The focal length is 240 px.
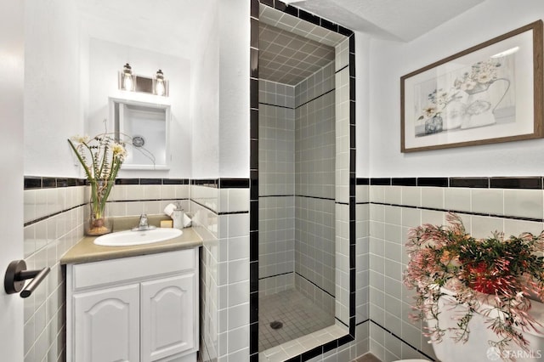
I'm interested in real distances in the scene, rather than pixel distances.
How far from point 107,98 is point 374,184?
208 centimetres

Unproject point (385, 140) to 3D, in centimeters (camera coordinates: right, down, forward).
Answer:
(76, -27, 158)

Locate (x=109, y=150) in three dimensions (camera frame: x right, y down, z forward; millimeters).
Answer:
(-1211, -225, 1750)

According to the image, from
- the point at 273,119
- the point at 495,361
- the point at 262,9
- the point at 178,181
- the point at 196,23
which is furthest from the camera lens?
the point at 273,119

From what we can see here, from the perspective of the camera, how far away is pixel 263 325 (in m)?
1.97

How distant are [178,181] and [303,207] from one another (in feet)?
4.17

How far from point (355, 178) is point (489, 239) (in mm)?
753

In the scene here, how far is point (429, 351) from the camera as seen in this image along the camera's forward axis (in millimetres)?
1310

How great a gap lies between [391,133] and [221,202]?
117 cm

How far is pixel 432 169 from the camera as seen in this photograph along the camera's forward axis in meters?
1.33

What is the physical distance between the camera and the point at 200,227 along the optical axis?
65.0 inches

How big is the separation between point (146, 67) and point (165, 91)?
224 millimetres

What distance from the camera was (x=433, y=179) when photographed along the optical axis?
1.32 metres

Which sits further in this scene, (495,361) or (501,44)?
(501,44)

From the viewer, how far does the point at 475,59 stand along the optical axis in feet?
3.75

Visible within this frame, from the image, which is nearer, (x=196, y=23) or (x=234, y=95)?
(x=234, y=95)

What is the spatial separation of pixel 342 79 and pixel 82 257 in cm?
191

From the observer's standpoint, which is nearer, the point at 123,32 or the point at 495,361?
the point at 495,361

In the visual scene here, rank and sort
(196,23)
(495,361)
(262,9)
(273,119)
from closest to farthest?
(495,361) < (262,9) < (196,23) < (273,119)

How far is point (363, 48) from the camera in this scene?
1.65 m

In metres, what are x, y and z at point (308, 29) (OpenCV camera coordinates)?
(0.23, -0.96, 1.48)

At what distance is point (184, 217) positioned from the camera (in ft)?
6.24

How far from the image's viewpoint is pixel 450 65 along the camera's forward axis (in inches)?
49.1
